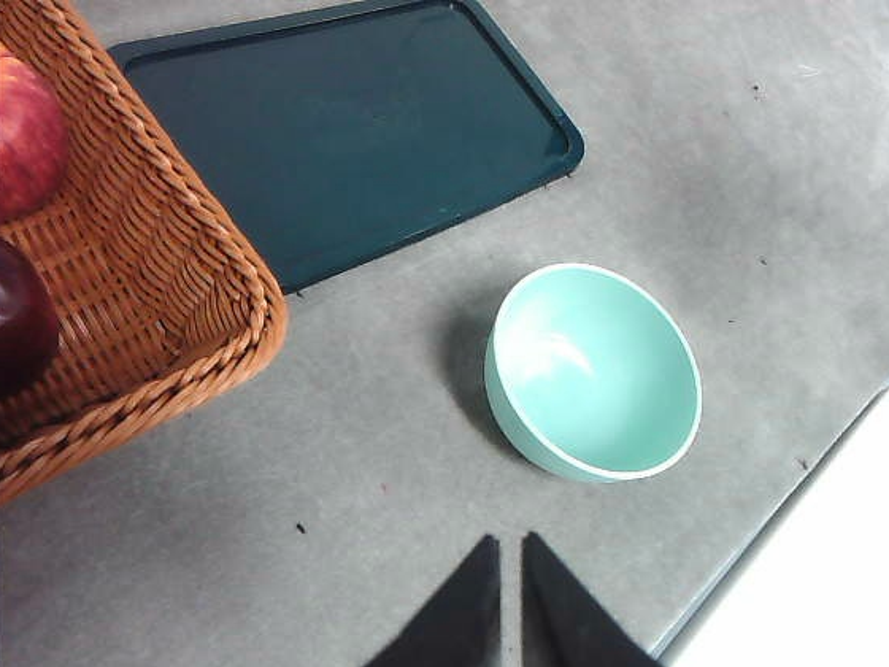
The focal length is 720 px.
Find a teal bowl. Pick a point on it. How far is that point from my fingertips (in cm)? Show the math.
Where the fingertips would meet: at (517, 555), depth: about 12.3 cm
Teal bowl: at (596, 370), depth: about 42.8 cm
Forward = object depth - fingertip depth = 42.8 - 12.3 = 30.5 cm
Right of the fingertips: about 4.9 cm
Down from the fingertips: about -3.6 cm
Straight-line distance = sqrt(forward^2 + right^2 + down^2) = sqrt(30.5^2 + 4.9^2 + (-3.6)^2) = 31.1 cm
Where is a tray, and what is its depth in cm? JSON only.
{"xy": [340, 129], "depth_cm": 42.6}
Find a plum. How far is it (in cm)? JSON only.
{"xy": [16, 313], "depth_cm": 25.4}
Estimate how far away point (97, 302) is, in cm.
32.0
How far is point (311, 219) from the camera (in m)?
0.392
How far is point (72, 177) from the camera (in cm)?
32.7
